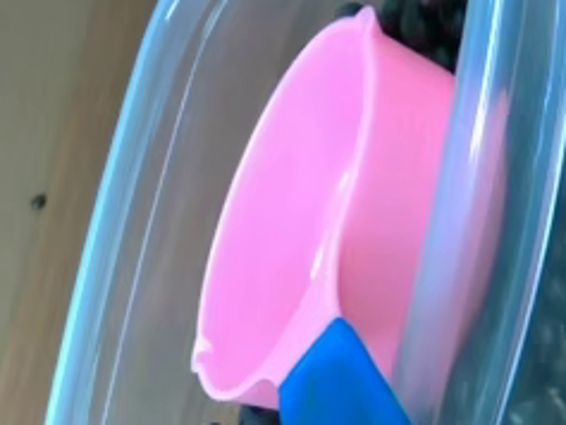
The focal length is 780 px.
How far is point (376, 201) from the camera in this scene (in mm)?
109

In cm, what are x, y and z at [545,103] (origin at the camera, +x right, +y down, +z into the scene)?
(3.3, -1.4, 9.6)

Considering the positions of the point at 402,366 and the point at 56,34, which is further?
the point at 56,34

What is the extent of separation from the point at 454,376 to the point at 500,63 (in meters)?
0.04

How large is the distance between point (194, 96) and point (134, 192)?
0.03 m

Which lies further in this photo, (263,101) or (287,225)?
(263,101)

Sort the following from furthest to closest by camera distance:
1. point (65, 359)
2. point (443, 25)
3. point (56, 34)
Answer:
1. point (56, 34)
2. point (65, 359)
3. point (443, 25)

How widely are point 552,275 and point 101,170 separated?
0.32 meters

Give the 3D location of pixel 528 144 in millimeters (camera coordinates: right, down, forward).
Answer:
(31, -8, 95)

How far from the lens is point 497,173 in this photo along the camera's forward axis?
0.10 metres

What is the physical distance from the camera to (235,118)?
19.1cm

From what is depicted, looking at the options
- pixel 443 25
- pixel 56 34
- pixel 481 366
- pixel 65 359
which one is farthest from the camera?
pixel 56 34

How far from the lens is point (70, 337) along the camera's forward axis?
7.22 inches

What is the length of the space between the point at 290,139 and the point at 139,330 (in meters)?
0.06

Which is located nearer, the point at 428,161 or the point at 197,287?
the point at 428,161

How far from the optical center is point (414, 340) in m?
0.09

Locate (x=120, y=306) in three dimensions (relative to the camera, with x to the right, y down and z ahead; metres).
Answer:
(-0.038, 0.022, 0.184)

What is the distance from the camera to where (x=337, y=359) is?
9.5 centimetres

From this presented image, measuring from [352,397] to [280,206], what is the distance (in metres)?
0.07

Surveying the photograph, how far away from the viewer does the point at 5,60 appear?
45.5 centimetres

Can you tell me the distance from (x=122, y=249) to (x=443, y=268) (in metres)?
0.11

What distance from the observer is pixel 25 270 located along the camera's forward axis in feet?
1.53

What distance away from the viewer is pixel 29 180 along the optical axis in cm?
46.7
